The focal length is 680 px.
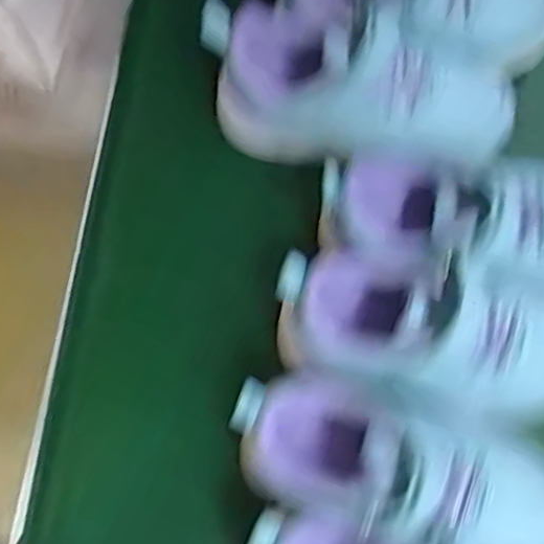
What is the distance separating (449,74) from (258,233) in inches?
5.91

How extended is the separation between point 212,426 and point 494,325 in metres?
0.180

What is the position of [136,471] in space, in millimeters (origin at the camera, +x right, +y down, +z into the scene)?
(-82, 121, 416)

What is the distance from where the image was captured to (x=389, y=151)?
1.311ft

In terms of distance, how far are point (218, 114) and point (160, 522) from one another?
251mm

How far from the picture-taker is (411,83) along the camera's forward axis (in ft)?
1.311

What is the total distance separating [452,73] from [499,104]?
3.4cm

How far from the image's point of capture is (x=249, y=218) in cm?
43.9

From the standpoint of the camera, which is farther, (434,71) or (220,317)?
(220,317)

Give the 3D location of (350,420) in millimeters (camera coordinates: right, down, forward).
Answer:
(41, 77, 354)

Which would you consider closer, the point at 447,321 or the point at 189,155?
the point at 447,321

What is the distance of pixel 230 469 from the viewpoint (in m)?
0.410

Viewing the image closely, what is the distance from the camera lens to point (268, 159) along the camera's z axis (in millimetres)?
432

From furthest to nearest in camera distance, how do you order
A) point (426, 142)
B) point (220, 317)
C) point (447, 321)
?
1. point (220, 317)
2. point (426, 142)
3. point (447, 321)

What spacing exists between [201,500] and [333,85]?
0.832ft

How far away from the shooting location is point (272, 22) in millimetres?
403

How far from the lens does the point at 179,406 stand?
1.411 ft

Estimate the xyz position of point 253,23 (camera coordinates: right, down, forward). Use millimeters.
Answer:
(-11, -146, 404)

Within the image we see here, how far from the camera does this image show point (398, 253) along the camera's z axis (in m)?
0.374

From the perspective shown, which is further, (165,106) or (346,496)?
(165,106)

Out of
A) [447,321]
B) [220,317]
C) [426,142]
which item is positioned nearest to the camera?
[447,321]

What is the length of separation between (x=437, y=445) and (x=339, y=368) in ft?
0.212

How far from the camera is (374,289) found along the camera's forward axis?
14.88 inches
